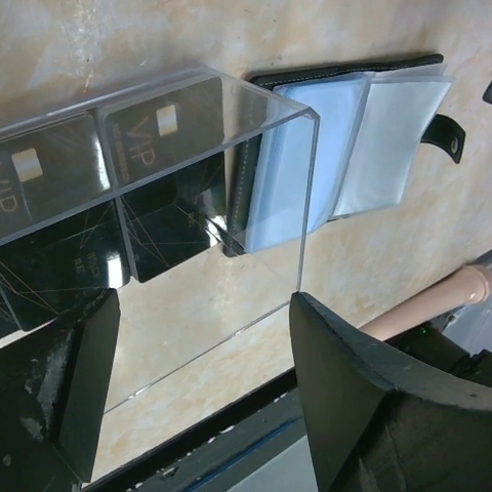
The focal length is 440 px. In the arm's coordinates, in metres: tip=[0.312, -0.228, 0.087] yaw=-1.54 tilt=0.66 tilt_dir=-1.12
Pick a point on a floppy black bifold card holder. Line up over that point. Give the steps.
Floppy black bifold card holder: at (445, 133)
Where the gripper would land: (119, 225)
Gap right in the image ≈ 0.230 m
Gap up in the image ≈ -0.005 m (as if seen from straight overhead; perspective puts the point's pixel above the landing spot)
Image right, in the arm's axes = (cos(yaw), sin(yaw)) = (cos(-1.54), sin(-1.54)) = (0.031, -1.000)
Image up, in the arm's axes = (-sin(yaw), cos(yaw)) = (1.000, 0.031)
Move = gap right × image right + gap up × image up = 0.230 × (0.031, -1.000) + (-0.005) × (1.000, 0.031) = (0.002, -0.230) m
Goal = tip + move = (0.312, -0.228) + (0.002, -0.230) = (0.314, -0.458) m
Distance to move = √(0.002² + (-0.230)²) = 0.230 m
Already lined up (within 0.02 m)? 0.230 ≥ 0.02, so no
